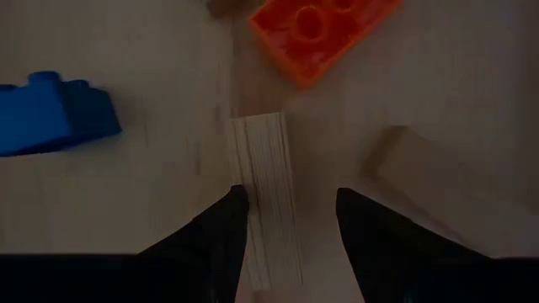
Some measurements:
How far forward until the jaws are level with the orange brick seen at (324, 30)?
0.012 metres
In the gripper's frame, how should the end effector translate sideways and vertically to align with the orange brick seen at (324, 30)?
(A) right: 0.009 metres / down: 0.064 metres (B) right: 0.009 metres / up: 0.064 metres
(B)
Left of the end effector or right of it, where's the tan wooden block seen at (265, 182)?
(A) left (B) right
(A)
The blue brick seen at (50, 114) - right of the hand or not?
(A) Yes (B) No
(B)
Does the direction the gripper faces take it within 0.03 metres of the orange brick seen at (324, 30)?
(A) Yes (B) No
(B)
